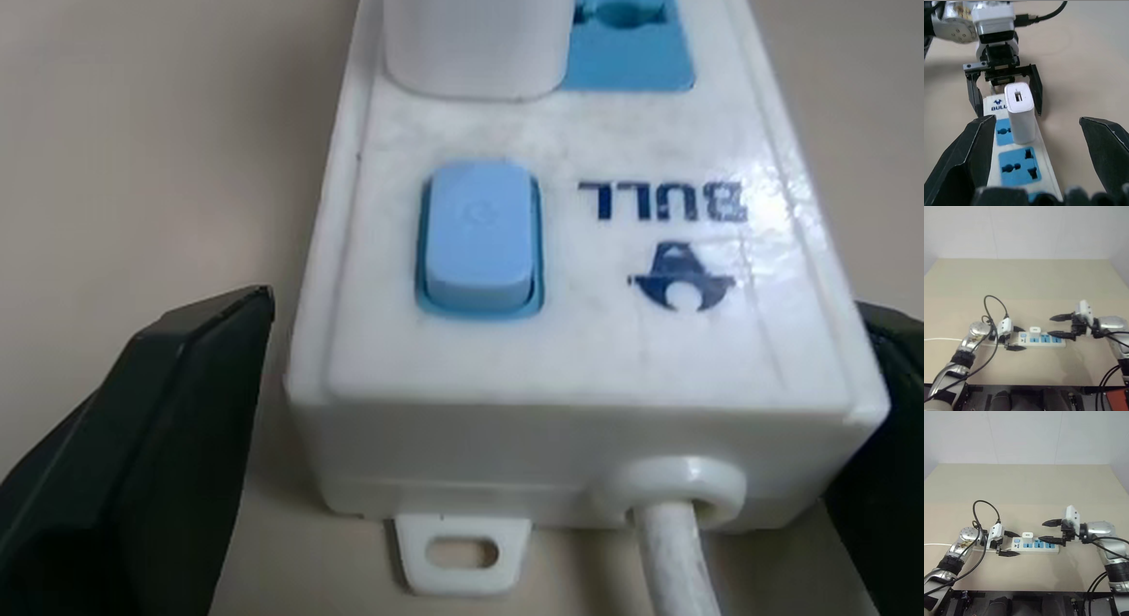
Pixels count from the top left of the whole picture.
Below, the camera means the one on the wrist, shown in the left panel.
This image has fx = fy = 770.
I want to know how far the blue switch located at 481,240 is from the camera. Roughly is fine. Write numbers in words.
eight centimetres
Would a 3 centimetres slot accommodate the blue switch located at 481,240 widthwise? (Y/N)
Y
